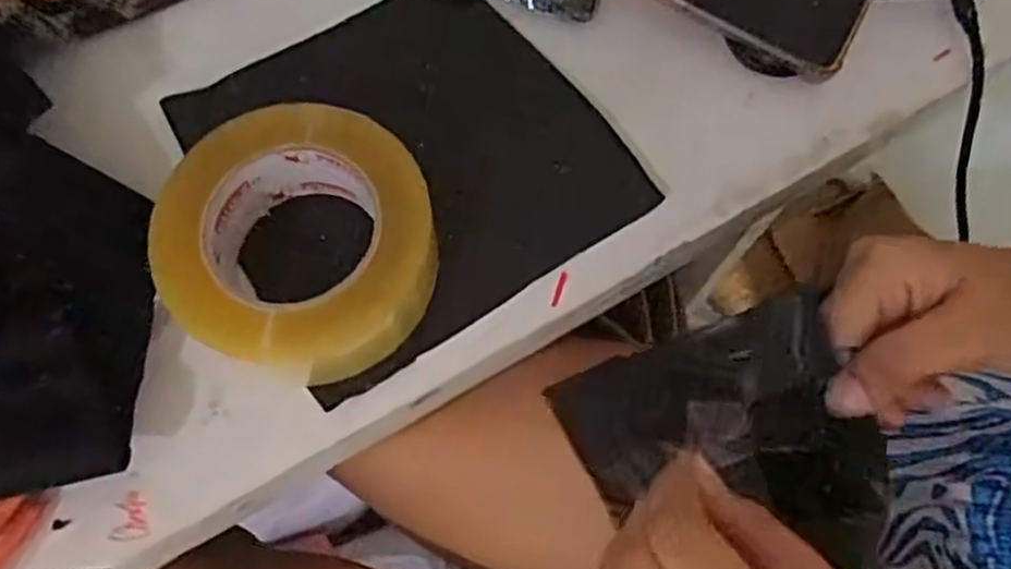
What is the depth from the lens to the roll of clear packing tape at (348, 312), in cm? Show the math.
Edges: (148, 248), (438, 248)
Physical size across the line of sight ≈ 14.0 cm
Apparent size = 438 − 148 = 290 px
Focal length ≈ 790 px
Depth = focal length × physical size / apparent size = 790 × 14.0 / 290 = 38.1 cm
